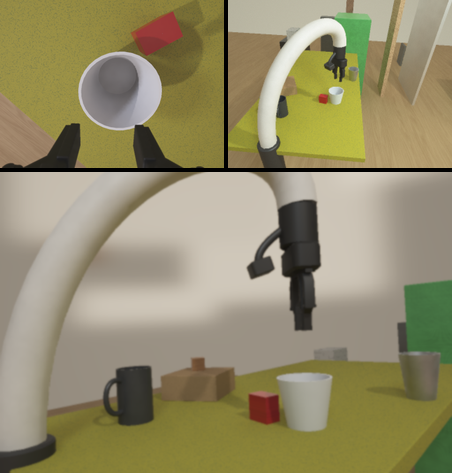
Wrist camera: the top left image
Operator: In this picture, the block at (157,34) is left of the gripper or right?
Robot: right
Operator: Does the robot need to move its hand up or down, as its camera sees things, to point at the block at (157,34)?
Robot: up
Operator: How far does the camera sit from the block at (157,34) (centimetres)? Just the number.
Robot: 19.0
